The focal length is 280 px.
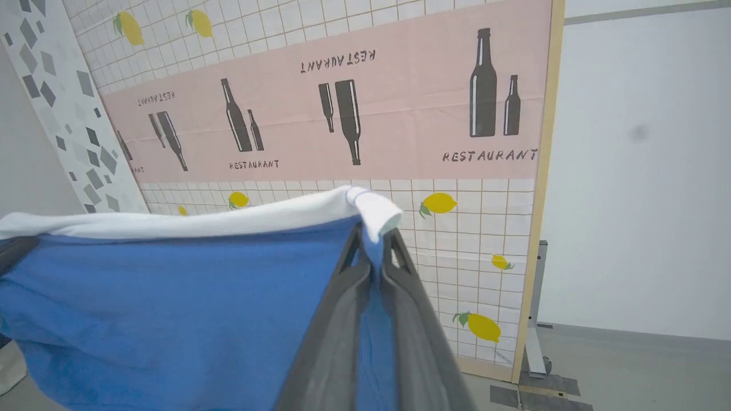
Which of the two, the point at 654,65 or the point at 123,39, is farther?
the point at 123,39

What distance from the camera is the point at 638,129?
58.7 cm

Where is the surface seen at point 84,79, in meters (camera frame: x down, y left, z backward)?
(-0.416, 0.935, -0.888)

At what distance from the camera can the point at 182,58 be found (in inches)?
28.22

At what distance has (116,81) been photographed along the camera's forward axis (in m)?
0.837

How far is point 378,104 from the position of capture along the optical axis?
1.947 ft

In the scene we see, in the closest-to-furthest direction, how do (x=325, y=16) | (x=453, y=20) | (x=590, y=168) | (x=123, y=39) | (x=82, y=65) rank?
(x=453, y=20)
(x=325, y=16)
(x=590, y=168)
(x=123, y=39)
(x=82, y=65)

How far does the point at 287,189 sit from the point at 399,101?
0.382m

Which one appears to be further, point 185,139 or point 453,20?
point 185,139

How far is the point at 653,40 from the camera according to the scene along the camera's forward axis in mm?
516

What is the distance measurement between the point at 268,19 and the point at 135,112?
0.583 metres

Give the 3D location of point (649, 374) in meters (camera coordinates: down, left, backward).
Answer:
(0.477, -0.795, -0.739)

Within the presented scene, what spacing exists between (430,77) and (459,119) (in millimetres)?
97

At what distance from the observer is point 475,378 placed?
0.812m

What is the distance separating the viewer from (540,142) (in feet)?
1.690

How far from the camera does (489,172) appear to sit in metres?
0.567

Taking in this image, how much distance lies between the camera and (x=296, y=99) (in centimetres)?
65.3

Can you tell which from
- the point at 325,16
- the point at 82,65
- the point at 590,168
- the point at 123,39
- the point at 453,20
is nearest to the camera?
the point at 453,20

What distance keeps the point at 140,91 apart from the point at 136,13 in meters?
0.207

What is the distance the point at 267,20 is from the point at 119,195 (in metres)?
0.975

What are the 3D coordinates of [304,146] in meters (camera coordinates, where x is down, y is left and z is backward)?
(-0.141, 0.150, -0.697)

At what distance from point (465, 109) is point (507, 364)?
678 millimetres

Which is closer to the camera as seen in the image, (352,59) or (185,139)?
(352,59)
